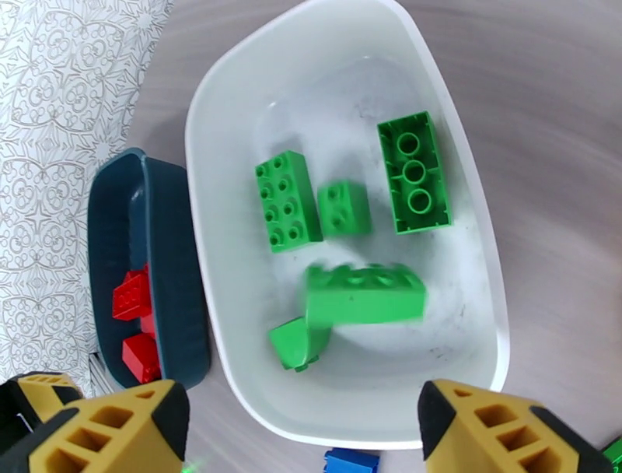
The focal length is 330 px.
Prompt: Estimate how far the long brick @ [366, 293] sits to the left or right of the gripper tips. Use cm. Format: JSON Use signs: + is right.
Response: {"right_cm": 2.6}

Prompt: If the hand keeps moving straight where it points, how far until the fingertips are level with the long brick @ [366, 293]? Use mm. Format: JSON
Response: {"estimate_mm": 73}

